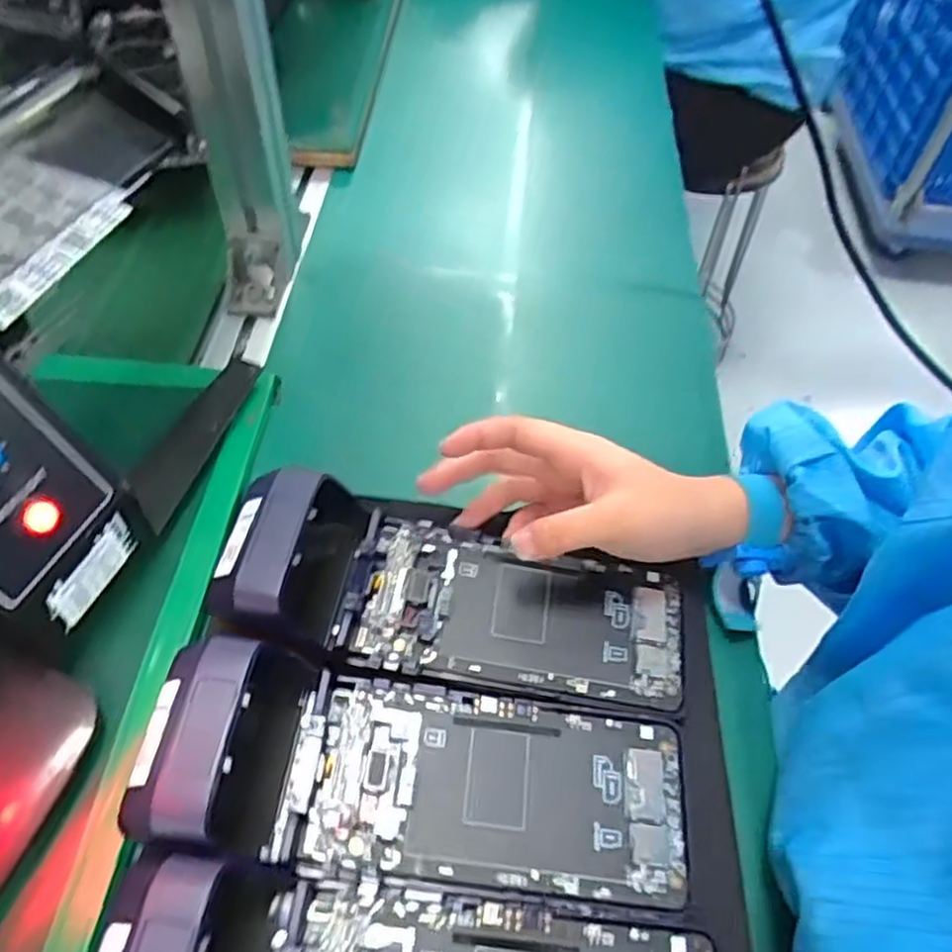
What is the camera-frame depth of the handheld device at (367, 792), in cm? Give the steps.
Edges: (148, 731), (683, 825)
True size across the view: about 21.9 cm
Size in pixels = sqrt((683 - 148)^2 + (825 - 731)^2) = 543 px
Focal length: about 740 px
Distance from the camera = focal length * true size / size in pixels = 740 * 21.9 / 543 = 29.8 cm
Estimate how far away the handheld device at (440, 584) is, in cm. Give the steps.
Edges: (225, 542), (681, 675)
True size across the view: about 23.3 cm
Size in pixels = sqrt((681 - 225)^2 + (675 - 542)^2) = 475 px
Distance from the camera = focal length * true size / size in pixels = 740 * 23.3 / 475 = 36.3 cm
